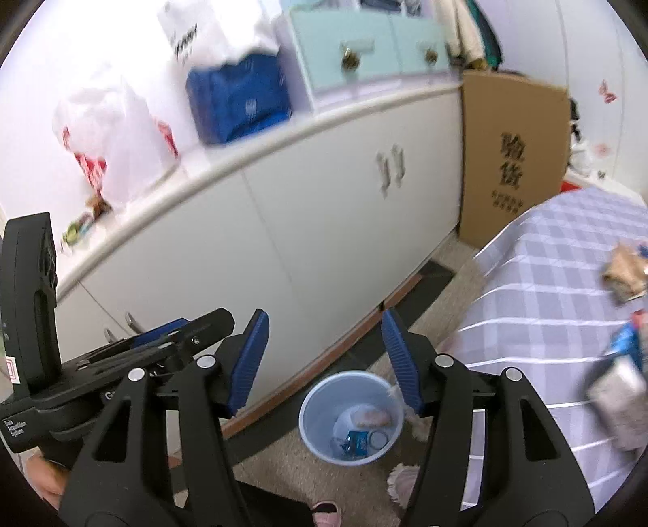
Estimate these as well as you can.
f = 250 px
Compare the depth of the point at (x=261, y=124) and the point at (x=523, y=168). Which is farther?
The point at (x=523, y=168)
How far apart are the point at (x=371, y=356) and the point at (x=230, y=393) in real space, point to point?
35.0 inches
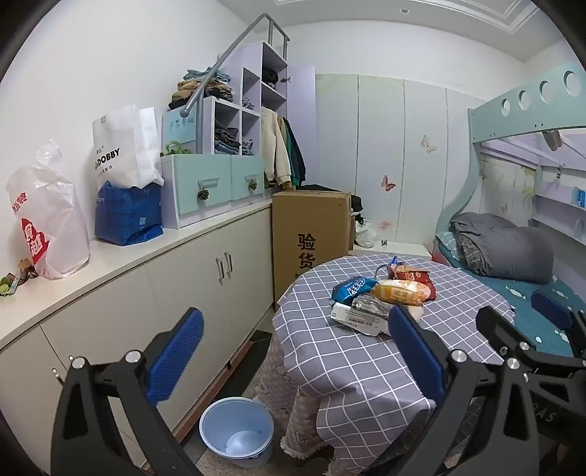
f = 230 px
Compare the depth of the point at (x=116, y=196) and the point at (x=349, y=135). Which is farther?
The point at (x=349, y=135)
How far apart are the point at (x=116, y=196) and the point at (x=363, y=362) in real space, point to point?
32.7 inches
